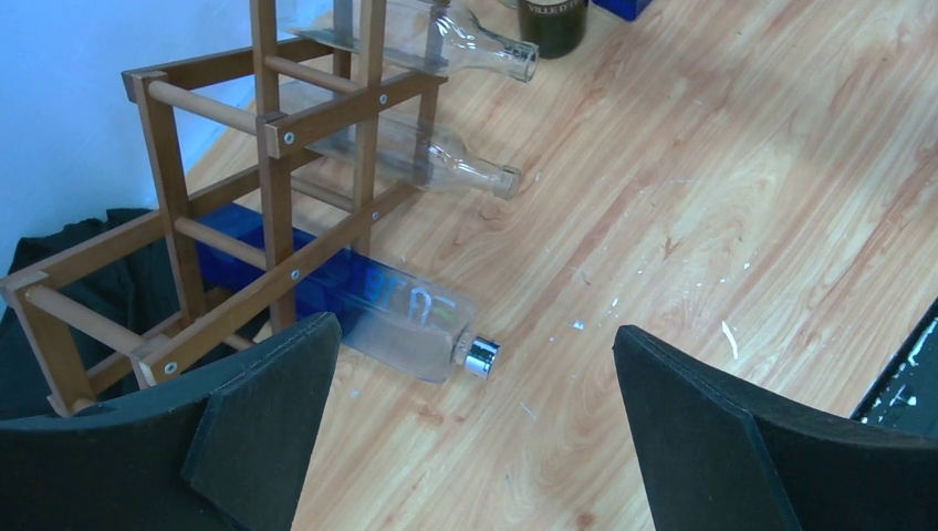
What are the components, in cm, of the vector that starts at the fingertips and ends at the bottle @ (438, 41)? Use camera axes x right, y down, z forward. Answer: [-3.1, -20.4, 23.6]
